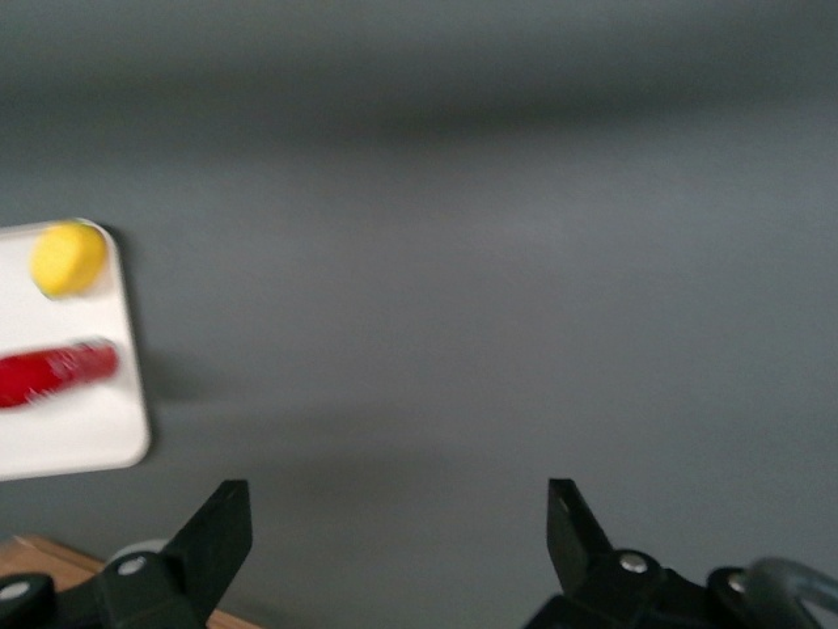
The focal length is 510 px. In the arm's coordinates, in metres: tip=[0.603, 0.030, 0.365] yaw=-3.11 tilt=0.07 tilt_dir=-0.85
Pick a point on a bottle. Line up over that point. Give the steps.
Bottle: pixel (39, 374)
Spot straight below the gripper: (434, 339)
Offset right in the image ≈ -0.353 m
Offset up in the image ≈ -0.015 m
Image right, in the arm's axes = (cos(yaw), sin(yaw)) = (cos(-3.11), sin(-3.11)) = (-1.000, -0.032)
Image up, in the arm's axes = (-sin(yaw), cos(yaw)) = (0.032, -1.000)
Move = offset right × image right + offset up × image up = -0.353 × (-1.000, -0.032) + (-0.015) × (0.032, -1.000) = (0.353, 0.026) m
Goal = tip + move = (0.603, 0.030) + (0.353, 0.026) = (0.956, 0.056) m
Distance to move = √(0.353² + 0.026²) = 0.354 m
Lined up to begin with (within 0.02 m)? 0.354 ≥ 0.02, so no
